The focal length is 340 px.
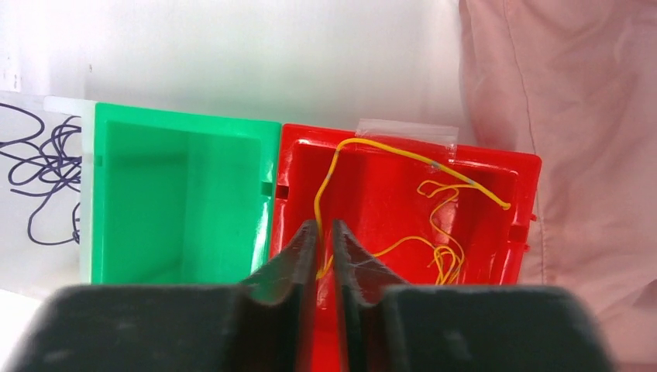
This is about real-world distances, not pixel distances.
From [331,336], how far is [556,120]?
0.192m

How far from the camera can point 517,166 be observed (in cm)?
14.4

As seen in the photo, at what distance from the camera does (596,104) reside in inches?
6.18

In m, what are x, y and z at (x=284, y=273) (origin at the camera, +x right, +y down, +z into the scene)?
(-0.011, 0.022, 0.086)

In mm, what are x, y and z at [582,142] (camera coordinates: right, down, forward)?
(125, -22, 162)

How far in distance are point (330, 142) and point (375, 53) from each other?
102mm

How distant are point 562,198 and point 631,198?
0.086ft

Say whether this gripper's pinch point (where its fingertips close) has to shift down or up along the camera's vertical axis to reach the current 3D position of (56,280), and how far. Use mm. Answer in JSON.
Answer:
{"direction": "down", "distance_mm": 76}

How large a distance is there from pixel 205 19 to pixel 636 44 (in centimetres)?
26.6

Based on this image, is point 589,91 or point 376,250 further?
point 376,250

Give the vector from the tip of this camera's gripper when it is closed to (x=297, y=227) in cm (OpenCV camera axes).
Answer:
(-1.5, 0.5, 3.5)

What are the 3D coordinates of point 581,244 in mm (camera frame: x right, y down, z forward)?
(131, 29, 171)

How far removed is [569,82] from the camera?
0.164m

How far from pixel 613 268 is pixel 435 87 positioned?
0.140 metres

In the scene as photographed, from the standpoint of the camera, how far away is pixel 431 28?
0.718 feet

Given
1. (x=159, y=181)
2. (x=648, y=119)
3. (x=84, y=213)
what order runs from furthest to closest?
(x=159, y=181)
(x=84, y=213)
(x=648, y=119)

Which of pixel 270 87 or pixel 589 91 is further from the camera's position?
pixel 270 87

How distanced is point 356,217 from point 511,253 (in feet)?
0.358

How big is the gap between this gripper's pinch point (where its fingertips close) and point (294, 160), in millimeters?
40

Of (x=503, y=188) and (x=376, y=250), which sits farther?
(x=376, y=250)

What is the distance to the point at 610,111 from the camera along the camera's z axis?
6.04 inches

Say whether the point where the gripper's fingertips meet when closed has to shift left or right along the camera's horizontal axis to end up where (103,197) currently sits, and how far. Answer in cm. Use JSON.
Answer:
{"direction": "left", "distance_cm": 13.6}

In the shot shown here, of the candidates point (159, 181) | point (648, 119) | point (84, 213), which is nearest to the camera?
point (648, 119)

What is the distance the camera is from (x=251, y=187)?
0.864ft

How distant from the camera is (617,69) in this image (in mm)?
149

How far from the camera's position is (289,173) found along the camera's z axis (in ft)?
0.565

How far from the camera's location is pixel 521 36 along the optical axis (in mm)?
166
